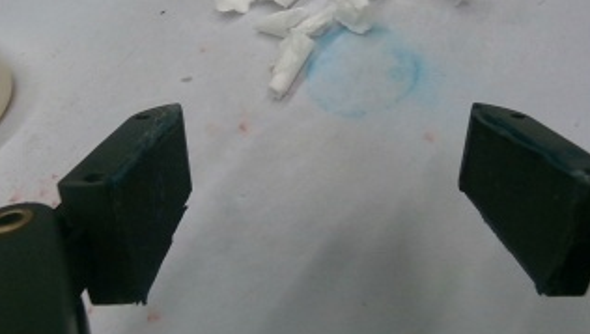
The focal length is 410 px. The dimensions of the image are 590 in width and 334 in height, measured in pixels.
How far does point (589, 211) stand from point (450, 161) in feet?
0.213

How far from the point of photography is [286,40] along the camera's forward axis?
175 millimetres

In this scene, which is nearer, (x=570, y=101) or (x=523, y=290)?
(x=523, y=290)

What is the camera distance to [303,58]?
169 millimetres

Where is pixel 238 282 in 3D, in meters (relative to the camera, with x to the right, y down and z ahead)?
(-0.018, 0.037, 0.132)

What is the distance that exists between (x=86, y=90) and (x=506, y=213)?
0.191 meters

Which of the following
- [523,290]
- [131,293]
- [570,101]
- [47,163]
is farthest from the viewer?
[47,163]

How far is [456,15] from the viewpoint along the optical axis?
0.532 feet

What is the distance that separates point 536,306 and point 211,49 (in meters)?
0.162

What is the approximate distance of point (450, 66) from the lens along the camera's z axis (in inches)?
5.96

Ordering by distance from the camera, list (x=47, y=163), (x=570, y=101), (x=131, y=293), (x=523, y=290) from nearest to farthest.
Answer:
(x=131, y=293), (x=523, y=290), (x=570, y=101), (x=47, y=163)

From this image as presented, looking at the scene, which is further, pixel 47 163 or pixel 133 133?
pixel 47 163

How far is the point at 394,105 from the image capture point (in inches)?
5.88

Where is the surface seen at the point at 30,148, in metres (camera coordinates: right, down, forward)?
(-0.122, -0.009, 0.189)

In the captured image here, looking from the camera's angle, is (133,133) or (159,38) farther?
(159,38)

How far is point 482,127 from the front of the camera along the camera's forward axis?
0.304 feet

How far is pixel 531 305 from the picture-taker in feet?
0.354

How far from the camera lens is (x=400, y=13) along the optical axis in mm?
171

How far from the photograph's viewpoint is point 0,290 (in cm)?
6.0

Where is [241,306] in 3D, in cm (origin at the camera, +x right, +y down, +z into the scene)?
(-1.7, 4.4, 12.8)

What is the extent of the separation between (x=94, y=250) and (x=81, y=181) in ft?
0.047

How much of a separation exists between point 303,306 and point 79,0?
0.226 metres

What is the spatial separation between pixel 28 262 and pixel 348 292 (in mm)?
84
